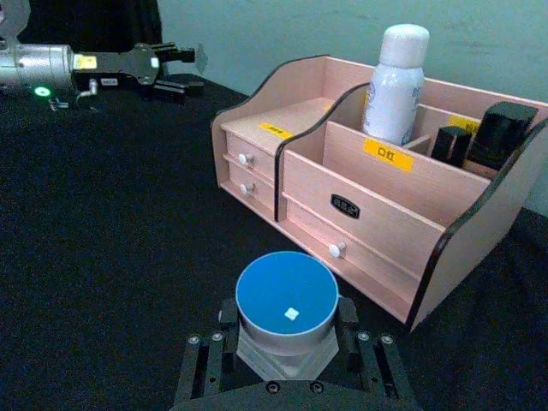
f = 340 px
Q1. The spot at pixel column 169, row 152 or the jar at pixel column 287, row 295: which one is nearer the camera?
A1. The jar at pixel column 287, row 295 is nearer.

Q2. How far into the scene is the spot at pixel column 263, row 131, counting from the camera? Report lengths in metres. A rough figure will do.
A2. Its depth is about 0.37 metres.

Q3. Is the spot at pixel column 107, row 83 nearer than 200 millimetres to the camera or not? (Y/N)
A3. N

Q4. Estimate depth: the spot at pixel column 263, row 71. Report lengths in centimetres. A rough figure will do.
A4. 71 centimetres, roughly.

